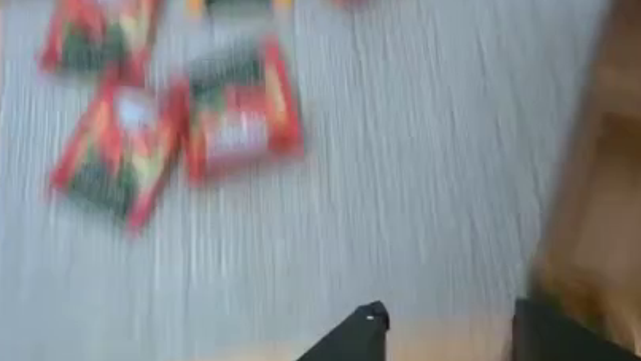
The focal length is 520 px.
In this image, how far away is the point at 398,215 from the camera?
0.246 meters

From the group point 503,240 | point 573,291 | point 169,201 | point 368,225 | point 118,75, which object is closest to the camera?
point 573,291

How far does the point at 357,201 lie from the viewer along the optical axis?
0.835 feet

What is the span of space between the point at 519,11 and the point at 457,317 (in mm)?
161

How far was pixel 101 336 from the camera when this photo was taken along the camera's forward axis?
26.9 cm

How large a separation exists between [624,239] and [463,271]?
7.3cm

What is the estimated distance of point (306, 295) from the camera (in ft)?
0.808

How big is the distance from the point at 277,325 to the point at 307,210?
0.188 feet

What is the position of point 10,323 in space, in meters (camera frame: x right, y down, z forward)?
(-0.159, 0.075, 0.286)

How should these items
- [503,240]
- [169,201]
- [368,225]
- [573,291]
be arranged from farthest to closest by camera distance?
[169,201] → [368,225] → [503,240] → [573,291]

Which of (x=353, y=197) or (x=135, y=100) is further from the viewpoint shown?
(x=135, y=100)

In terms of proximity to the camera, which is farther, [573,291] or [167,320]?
[167,320]

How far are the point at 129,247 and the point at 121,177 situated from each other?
0.038 meters

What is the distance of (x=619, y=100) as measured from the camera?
19.8 cm

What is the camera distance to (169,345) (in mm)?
258

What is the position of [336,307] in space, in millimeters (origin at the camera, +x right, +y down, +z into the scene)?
(8, 60, 240)

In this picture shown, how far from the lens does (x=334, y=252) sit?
0.818 ft

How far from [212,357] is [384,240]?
0.099m

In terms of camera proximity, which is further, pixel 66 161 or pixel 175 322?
pixel 66 161

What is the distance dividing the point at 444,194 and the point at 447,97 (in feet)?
0.169

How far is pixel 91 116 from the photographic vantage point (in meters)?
0.306

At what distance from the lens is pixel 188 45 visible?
0.313m

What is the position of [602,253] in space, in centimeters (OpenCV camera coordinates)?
(12.4, 3.2, 21.0)
